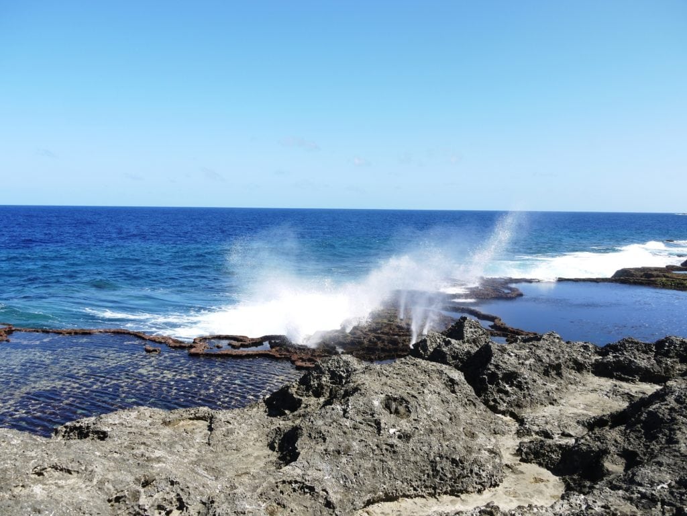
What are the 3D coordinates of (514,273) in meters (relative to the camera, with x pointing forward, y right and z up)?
(47.47, 16.96, -1.49)

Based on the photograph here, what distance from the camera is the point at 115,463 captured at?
7.03 meters

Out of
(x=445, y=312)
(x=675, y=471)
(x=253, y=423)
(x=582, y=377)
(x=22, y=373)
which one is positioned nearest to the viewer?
(x=675, y=471)

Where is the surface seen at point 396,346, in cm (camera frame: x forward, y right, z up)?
(2183, 240, -401)

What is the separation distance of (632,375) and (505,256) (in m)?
48.5

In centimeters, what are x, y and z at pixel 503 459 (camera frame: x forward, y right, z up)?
(930, 310, -389)

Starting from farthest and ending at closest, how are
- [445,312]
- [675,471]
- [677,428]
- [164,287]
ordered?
[164,287], [445,312], [677,428], [675,471]

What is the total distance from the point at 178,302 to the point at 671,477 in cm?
2980

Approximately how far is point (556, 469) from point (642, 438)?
157 cm

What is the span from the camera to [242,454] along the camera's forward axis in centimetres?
884

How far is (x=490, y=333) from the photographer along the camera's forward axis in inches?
958

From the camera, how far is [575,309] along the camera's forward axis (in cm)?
3117

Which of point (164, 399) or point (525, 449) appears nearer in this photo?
point (525, 449)

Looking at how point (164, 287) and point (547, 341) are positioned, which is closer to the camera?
point (547, 341)

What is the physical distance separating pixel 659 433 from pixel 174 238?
3019 inches

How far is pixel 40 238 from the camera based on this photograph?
68.1 m

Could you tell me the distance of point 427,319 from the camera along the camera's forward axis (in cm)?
2703

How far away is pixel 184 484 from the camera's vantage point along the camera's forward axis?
6836 mm

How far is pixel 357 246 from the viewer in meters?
71.3

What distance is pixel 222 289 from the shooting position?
3653 centimetres

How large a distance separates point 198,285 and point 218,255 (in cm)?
1815

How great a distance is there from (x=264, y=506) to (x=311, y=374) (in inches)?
192

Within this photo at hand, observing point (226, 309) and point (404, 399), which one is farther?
point (226, 309)
